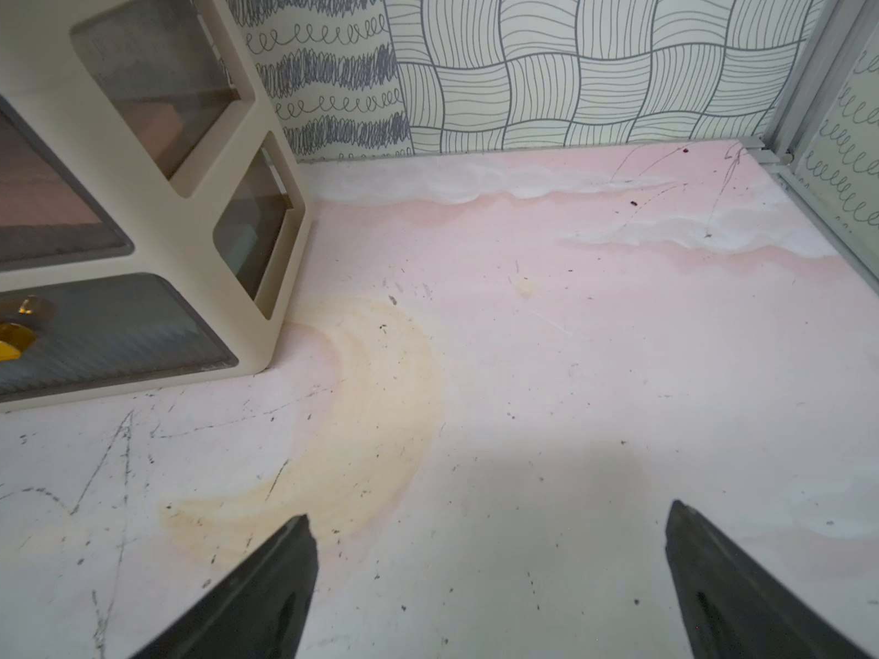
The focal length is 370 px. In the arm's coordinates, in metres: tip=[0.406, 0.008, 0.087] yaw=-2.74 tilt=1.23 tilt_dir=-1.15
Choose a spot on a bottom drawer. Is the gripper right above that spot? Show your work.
Bottom drawer: at (95, 333)
Spot straight below the gripper: (496, 593)
Offset right in the image ≈ -0.189 m
Offset up in the image ≈ 0.087 m
Image right, in the arm's axes = (cos(yaw), sin(yaw)) = (cos(-2.74), sin(-2.74)) = (-0.920, -0.391)
Image up, in the arm's axes = (-sin(yaw), cos(yaw)) = (0.391, -0.920)
Move = offset right · image right + offset up · image up = -0.189 · (-0.920, -0.391) + 0.087 · (0.391, -0.920) = (0.208, -0.006) m
Goal = tip + move = (0.406, 0.008) + (0.208, -0.006) = (0.614, 0.002) m
Distance to move = √(0.208² + (-0.006)²) = 0.208 m
Lined up (within 0.02 m)? 0.208 ≥ 0.02, so no
